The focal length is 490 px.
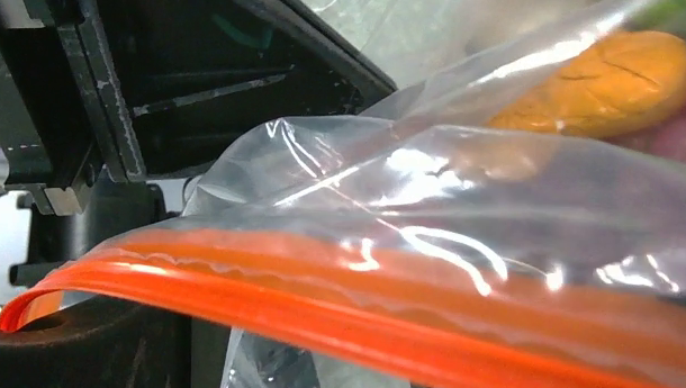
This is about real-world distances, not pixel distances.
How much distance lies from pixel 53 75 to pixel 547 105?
0.411 feet

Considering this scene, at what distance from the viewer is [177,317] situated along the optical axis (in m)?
0.087

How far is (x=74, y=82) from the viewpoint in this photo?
117 millimetres

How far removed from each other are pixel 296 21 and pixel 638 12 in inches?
3.69

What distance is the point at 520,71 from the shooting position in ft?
0.462

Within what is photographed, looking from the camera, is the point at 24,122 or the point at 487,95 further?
the point at 487,95

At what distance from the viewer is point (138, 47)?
0.397ft

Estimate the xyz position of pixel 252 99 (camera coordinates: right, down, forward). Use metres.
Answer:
(-0.026, -0.027, 0.140)

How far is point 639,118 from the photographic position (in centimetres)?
12.0

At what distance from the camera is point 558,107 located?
0.130 meters

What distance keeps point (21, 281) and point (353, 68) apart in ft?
0.823

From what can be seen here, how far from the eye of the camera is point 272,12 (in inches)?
4.76

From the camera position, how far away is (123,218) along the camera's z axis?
31.1 centimetres

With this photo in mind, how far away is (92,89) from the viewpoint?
0.117 meters

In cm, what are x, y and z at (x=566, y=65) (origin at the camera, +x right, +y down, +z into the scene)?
(6.1, -3.5, 13.3)

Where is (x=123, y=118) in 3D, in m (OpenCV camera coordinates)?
(-0.057, -0.019, 0.124)

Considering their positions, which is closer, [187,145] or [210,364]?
[210,364]

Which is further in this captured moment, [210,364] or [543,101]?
[543,101]

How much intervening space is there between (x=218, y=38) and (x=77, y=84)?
37mm

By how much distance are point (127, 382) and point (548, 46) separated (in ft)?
0.438
